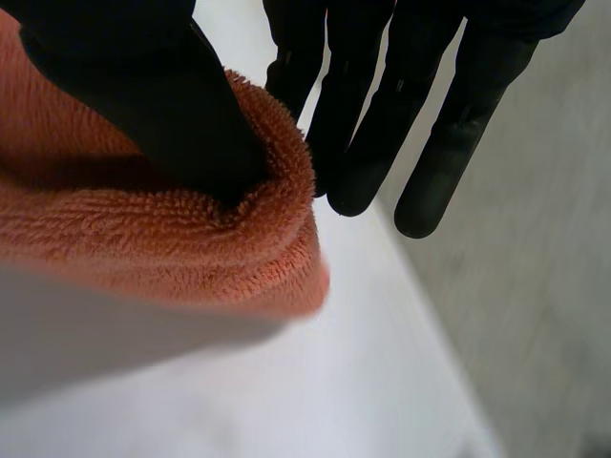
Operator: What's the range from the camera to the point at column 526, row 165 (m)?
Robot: Around 0.567 metres
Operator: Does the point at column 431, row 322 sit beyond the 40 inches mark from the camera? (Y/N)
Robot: N
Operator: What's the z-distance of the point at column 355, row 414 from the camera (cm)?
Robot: Around 30.8 centimetres
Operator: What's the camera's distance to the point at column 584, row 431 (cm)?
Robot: Around 51.9 centimetres
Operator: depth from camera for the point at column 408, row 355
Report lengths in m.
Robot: Around 0.471 metres
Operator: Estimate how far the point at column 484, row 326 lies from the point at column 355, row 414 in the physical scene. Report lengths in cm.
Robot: Around 37.0 centimetres
